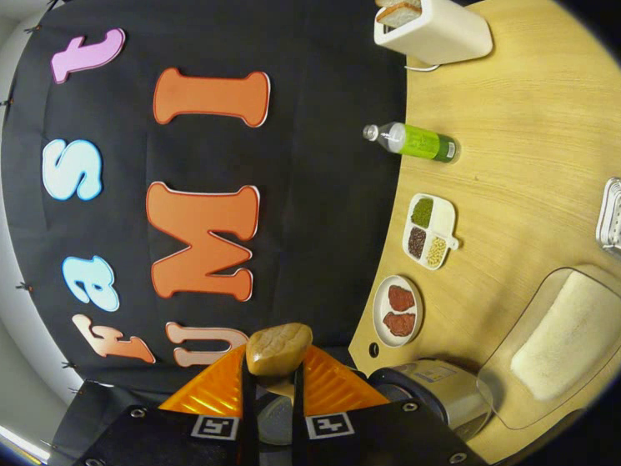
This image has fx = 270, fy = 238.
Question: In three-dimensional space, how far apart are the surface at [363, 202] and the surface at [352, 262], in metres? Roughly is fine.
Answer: About 0.21 metres.

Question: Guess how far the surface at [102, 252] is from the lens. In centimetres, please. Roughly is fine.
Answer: About 62 centimetres.

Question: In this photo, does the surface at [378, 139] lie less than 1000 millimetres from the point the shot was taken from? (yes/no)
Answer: Yes.

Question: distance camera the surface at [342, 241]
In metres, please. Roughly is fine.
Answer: About 0.78 metres.

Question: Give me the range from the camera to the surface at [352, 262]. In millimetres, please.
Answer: About 818 millimetres.

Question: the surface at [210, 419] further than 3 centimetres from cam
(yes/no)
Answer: Yes.

